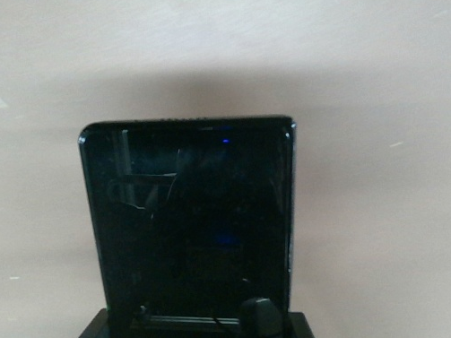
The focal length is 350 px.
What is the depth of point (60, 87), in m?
0.18
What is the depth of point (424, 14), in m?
0.16
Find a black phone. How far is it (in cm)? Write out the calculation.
Pixel: (191, 196)
Edges: (101, 269), (290, 262)
Size in pixels = sqrt((290 - 101)**2 + (269 - 262)**2) = 189 px
Real size ~ 6.8 cm
Distance = focal length * real size / size in pixels = 350 * 6.8 / 189 = 12.6 cm
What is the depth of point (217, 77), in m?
0.17
